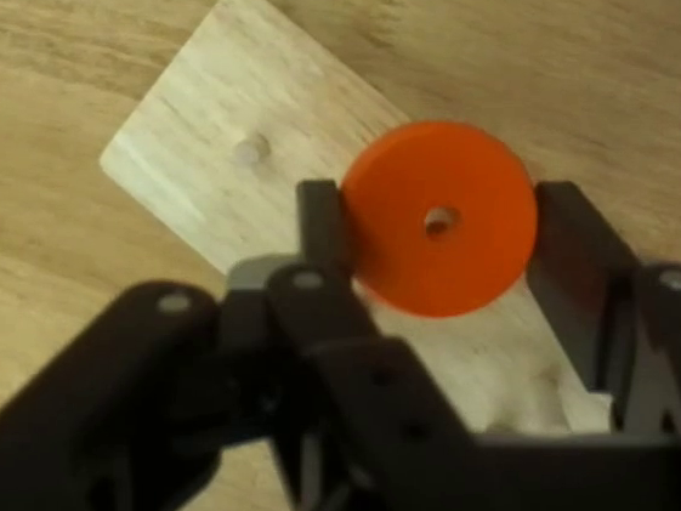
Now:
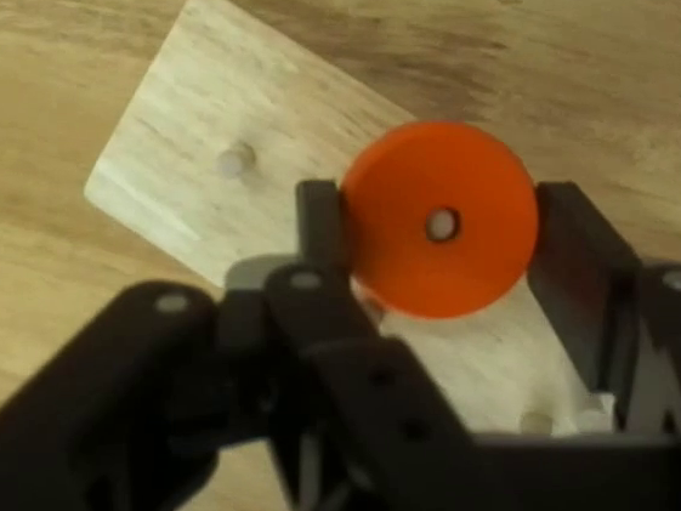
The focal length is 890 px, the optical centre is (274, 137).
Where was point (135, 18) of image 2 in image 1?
[41, 38]
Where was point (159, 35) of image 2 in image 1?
[63, 55]
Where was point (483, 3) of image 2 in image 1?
[361, 45]
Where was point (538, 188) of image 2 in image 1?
on the gripper
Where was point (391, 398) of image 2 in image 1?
on the gripper
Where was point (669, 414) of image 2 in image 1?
on the gripper
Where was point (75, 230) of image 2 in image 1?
out of view
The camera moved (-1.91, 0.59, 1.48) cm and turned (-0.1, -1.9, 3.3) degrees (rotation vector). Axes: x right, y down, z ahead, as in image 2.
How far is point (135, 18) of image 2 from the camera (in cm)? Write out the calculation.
In image 1: (41, 38)
Lens distortion: small
Corrected for the turn = (41, 38) rotated by (0.1, 1.9, -3.3) degrees = (67, 50)
Disparity in x = 67 - 135 = -68 px
Pixels from centre = 67 - 274 = -207 px
Depth = (focal length · move right - pixels from centre · move ahead) / disparity = (890 · (-1.91) - (-207) · 1.48) / (-68) = (-1699.9 - (-306.36)) / (-68) = -1393.54 / (-68) = 20.5 cm
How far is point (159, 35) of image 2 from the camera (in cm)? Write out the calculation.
In image 1: (63, 55)
Lens distortion: small
Corrected for the turn = (63, 55) rotated by (0.1, 1.9, -3.3) degrees = (90, 65)
Disparity in x = 90 - 159 = -69 px
Pixels from centre = 90 - 274 = -184 px
Depth = (focal length · move right - pixels from centre · move ahead) / disparity = (890 · (-1.91) - (-184) · 1.48) / (-69) = (-1699.9 - (-272.32)) / (-69) = -1427.58 / (-69) = 20.7 cm
